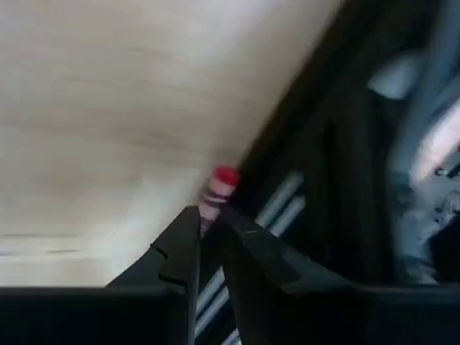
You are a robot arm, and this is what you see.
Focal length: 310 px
In the gripper's frame, the red crayon at (219,185) sits relative to its pointing line, up or down, at 1.0 cm up.
The forward offset of the red crayon at (219,185) from the gripper's fingertips along the gripper's axis is 1.0 cm.
